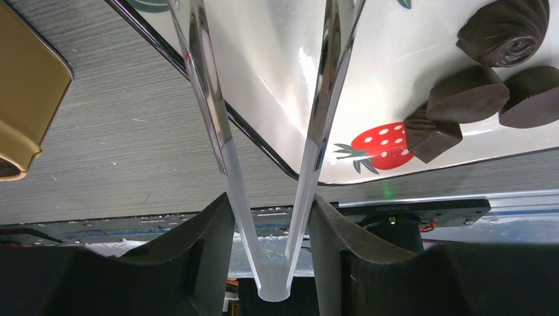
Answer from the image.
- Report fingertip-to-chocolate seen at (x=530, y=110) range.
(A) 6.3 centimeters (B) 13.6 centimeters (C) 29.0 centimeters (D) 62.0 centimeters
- (B)
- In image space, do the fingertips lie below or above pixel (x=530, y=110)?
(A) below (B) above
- (A)
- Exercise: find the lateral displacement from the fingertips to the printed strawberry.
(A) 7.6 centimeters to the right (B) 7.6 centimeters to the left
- (A)
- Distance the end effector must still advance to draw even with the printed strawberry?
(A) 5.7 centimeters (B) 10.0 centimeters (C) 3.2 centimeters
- (A)
